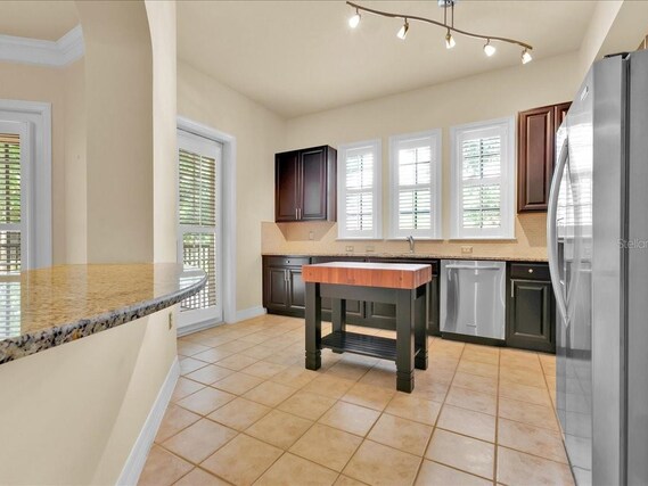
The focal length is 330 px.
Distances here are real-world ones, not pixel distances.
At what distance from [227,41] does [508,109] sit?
3.17 metres

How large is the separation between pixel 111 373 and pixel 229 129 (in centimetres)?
367

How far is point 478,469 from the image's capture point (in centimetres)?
163

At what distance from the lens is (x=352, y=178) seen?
4823 millimetres

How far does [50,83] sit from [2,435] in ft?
11.7

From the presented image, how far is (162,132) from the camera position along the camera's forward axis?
2121mm

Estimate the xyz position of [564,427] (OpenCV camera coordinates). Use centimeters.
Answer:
(126, 97, 181)

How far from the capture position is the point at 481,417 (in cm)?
210

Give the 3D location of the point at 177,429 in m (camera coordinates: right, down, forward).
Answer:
(-0.86, 1.09, 1.90)

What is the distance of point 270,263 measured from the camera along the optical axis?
4837 mm

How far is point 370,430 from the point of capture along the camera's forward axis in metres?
1.93

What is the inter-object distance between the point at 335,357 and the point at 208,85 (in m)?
3.43

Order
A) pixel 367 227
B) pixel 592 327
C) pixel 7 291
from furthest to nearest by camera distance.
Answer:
pixel 367 227 > pixel 592 327 > pixel 7 291

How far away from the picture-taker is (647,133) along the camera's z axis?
118cm

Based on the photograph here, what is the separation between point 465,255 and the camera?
3.97 meters

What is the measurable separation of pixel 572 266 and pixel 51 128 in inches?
163

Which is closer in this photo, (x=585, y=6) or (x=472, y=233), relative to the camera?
(x=585, y=6)

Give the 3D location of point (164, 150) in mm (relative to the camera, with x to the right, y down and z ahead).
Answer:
(-1070, -618, 2185)

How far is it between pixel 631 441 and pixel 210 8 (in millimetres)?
3737

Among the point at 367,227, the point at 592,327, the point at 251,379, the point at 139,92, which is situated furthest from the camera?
the point at 367,227

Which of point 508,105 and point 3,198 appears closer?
point 3,198

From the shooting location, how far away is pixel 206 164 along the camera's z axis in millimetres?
4145

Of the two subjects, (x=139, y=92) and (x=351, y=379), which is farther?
(x=351, y=379)
